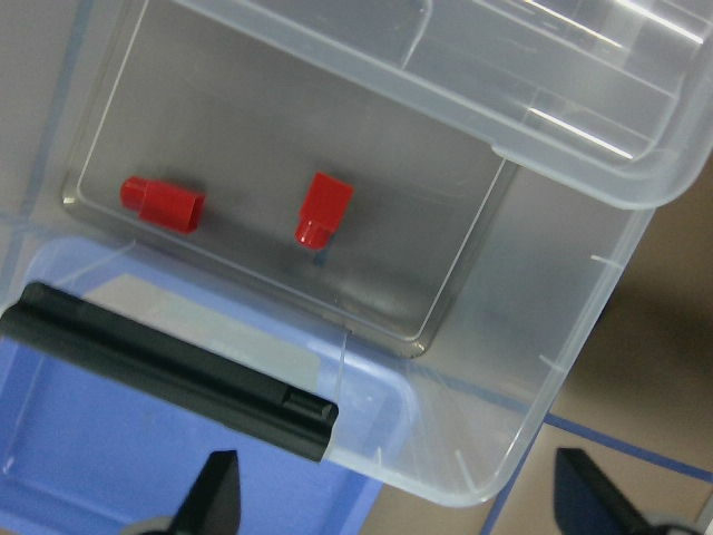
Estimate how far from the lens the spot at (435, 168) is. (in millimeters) 423
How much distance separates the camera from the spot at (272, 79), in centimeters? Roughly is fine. 41
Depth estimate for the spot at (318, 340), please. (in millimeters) 408
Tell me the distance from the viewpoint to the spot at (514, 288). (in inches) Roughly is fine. 14
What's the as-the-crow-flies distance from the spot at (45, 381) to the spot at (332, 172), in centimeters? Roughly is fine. 31
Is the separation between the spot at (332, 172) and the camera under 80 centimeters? yep
